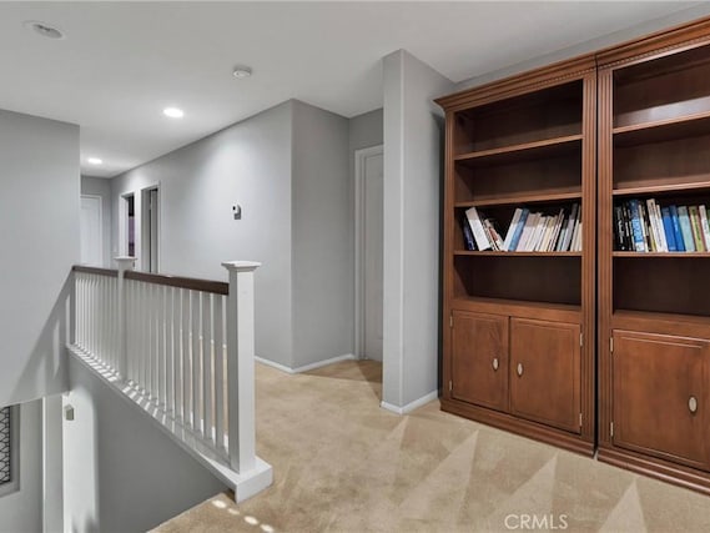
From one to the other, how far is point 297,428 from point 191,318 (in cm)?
92

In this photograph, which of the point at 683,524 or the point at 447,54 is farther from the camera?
the point at 447,54

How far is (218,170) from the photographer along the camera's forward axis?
4.38 meters

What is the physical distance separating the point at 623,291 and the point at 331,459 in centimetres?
190

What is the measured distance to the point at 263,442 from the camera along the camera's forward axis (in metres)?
2.24

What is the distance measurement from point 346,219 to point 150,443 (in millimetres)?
2409

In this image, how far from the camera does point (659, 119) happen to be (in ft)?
6.80

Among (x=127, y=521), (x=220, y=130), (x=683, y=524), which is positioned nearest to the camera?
(x=683, y=524)

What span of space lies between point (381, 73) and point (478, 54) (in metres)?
0.70

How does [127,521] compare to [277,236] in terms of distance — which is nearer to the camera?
[127,521]

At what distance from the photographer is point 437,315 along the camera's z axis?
2.92 m

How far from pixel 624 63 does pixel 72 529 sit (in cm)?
607

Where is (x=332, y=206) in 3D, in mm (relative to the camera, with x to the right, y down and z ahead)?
(-208, -573, 3780)

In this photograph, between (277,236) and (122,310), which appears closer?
(122,310)

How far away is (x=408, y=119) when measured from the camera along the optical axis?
259 cm

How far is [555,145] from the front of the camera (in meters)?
2.23

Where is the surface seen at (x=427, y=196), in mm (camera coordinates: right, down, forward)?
(514, -493, 2766)

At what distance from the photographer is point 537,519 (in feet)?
5.10

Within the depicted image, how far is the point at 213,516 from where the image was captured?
1629mm

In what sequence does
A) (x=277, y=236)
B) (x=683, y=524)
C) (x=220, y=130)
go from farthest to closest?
(x=220, y=130) → (x=277, y=236) → (x=683, y=524)

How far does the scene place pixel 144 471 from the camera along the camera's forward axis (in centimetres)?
250

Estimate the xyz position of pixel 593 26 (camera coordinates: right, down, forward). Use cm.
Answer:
(138, -139, 224)

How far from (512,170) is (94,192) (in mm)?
6863
